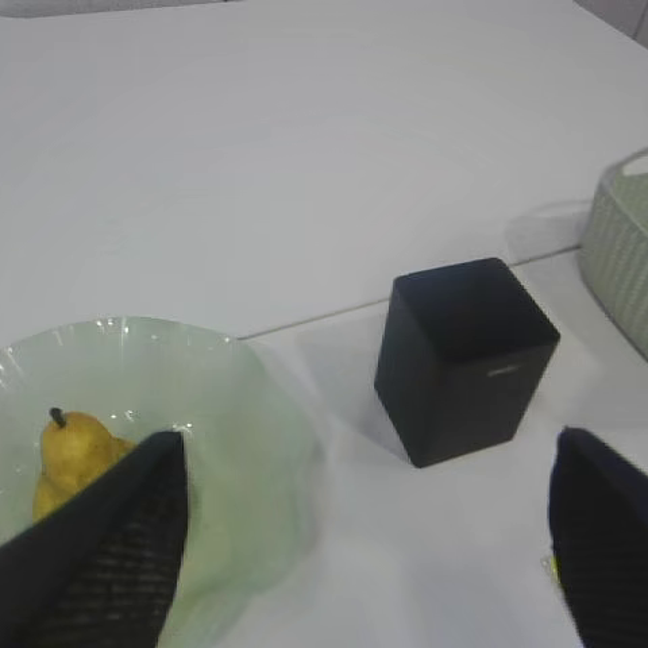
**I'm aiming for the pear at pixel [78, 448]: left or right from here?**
Left

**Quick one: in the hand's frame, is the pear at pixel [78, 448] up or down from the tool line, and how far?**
Down 0.104m

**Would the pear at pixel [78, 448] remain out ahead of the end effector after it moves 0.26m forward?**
No

